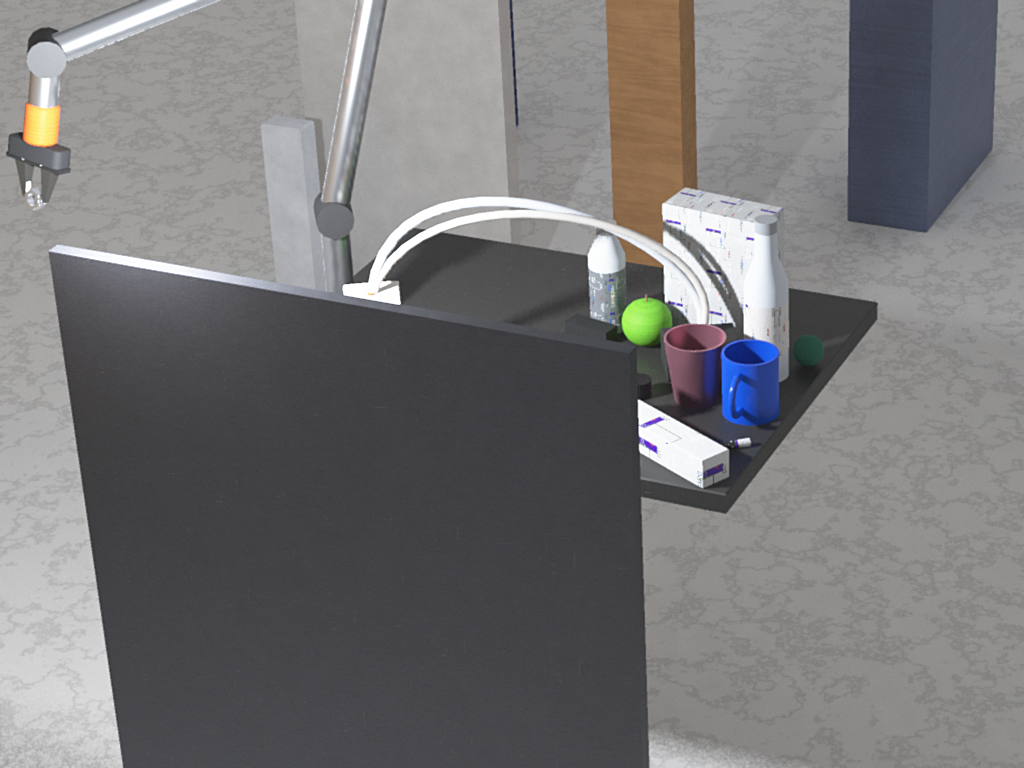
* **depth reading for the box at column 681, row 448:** 339 cm
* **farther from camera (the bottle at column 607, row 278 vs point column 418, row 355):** the bottle at column 607, row 278
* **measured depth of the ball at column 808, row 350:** 363 cm
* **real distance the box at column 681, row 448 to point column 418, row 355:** 45 cm
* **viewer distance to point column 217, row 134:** 654 cm
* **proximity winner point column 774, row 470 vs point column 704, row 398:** point column 704, row 398
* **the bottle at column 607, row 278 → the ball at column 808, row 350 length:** 30 cm
